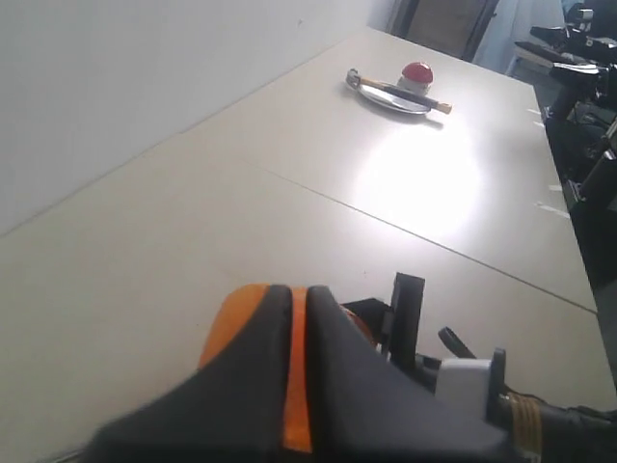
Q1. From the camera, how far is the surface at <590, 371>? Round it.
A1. 55 cm

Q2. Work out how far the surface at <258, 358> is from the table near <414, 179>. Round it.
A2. 78 cm

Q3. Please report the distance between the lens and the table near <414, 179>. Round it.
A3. 84 cm

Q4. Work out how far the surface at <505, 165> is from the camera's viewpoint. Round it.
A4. 98 cm

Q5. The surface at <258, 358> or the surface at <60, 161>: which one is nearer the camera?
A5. The surface at <258, 358>

